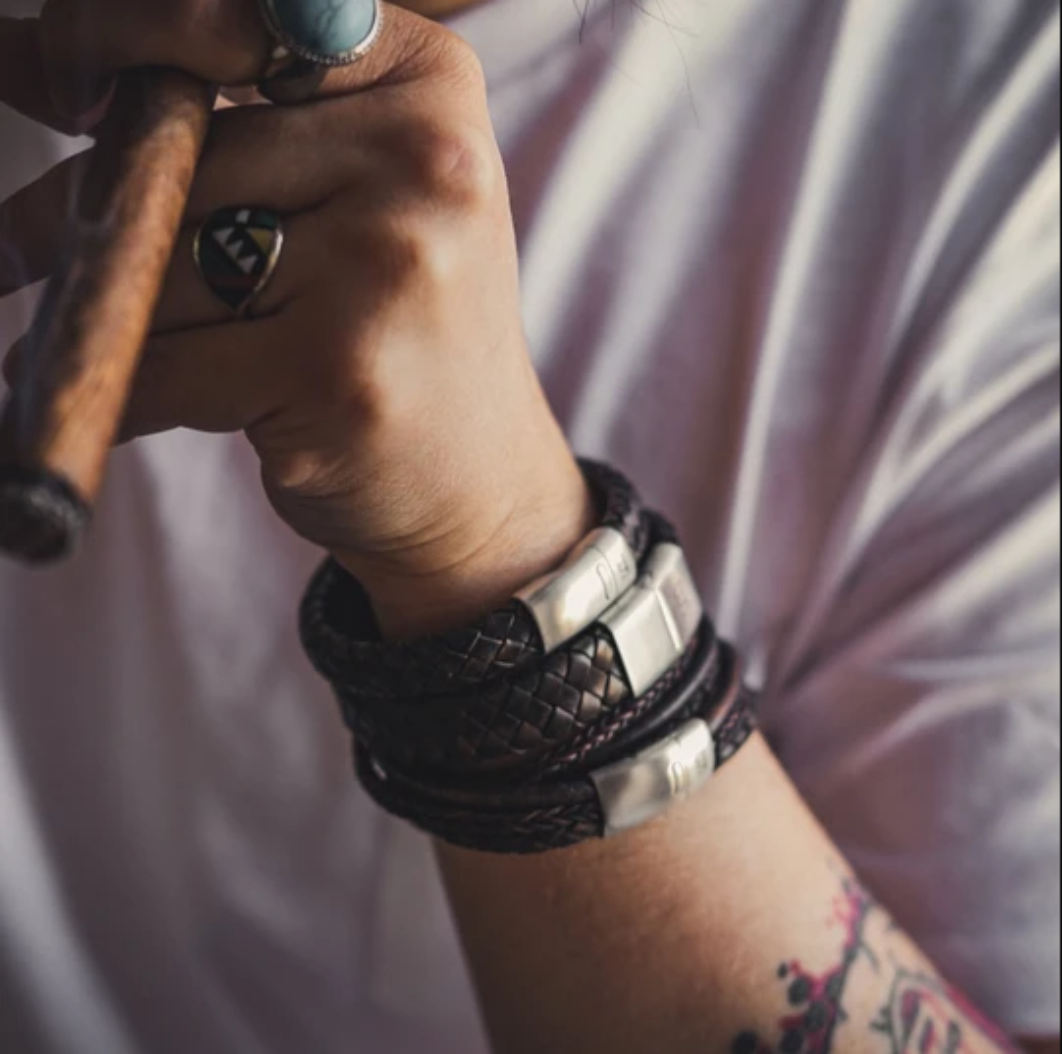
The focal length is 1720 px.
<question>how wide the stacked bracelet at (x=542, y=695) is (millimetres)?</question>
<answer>75 mm.</answer>
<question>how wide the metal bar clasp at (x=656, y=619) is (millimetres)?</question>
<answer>17 mm.</answer>
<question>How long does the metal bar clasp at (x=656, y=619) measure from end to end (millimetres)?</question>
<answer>30 mm.</answer>
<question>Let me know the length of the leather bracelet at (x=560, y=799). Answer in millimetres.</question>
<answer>68 mm.</answer>
